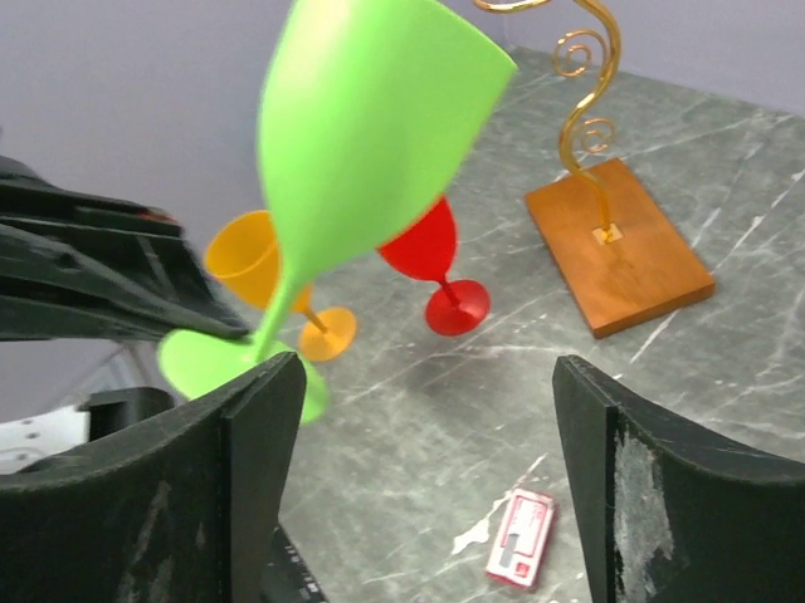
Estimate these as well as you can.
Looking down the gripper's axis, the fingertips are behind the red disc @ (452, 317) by 0.285 m.
